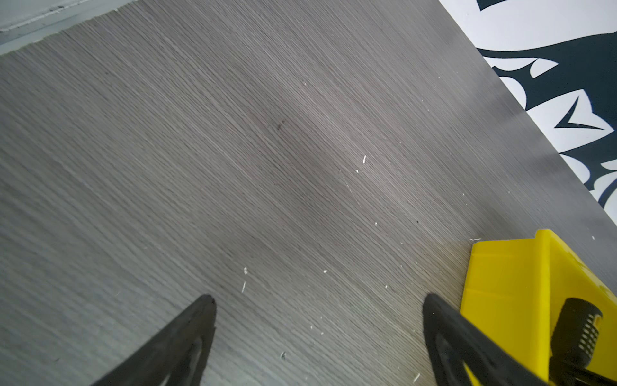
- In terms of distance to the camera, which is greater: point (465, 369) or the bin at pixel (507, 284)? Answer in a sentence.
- Comparing point (465, 369) with the bin at pixel (507, 284), the object at greater depth is the bin at pixel (507, 284).
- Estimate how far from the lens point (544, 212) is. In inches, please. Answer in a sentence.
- The distance between the lens and point (544, 212) is 14.9 inches.
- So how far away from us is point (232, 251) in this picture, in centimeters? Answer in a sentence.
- Measured from the camera, point (232, 251) is 16.8 centimeters away.
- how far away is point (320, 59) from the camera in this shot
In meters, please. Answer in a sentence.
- In this image, the depth of point (320, 59) is roughly 0.255 meters.
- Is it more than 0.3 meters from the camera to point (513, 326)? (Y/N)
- N
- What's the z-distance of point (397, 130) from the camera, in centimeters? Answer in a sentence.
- The camera is separated from point (397, 130) by 27.5 centimeters.
